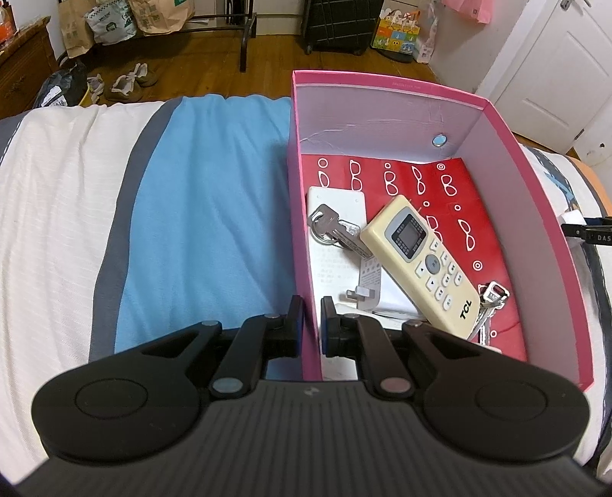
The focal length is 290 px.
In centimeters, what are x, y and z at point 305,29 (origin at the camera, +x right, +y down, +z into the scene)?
(-2.1, -98.7, 109.7)

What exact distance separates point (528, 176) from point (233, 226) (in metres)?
0.271

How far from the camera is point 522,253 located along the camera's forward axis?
21.2 centimetres

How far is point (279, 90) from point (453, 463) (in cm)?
117.7

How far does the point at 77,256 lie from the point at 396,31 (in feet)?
5.512

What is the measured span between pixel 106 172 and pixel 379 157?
0.302m

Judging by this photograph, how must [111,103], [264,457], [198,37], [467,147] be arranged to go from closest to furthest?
[264,457], [467,147], [111,103], [198,37]

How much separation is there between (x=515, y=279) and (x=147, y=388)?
289 millimetres

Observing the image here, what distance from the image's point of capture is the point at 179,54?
107.5 cm

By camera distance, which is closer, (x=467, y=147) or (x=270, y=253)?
(x=270, y=253)

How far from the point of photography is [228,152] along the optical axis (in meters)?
0.285

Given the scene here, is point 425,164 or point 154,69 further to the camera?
point 154,69

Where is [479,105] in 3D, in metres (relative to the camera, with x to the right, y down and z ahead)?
(0.174, -0.135, 0.234)

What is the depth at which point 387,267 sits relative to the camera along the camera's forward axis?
193mm

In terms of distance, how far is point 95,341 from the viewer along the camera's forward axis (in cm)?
17.8

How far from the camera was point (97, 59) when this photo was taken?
100.3 cm

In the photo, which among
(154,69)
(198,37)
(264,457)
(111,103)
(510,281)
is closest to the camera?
(264,457)

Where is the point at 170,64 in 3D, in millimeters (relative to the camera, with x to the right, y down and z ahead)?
(-635, -793, 1026)

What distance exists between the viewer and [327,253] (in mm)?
222

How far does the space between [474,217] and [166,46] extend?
1.568m

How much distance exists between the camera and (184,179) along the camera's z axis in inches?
10.33

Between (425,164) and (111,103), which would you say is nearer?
(425,164)

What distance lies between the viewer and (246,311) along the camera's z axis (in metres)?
0.214
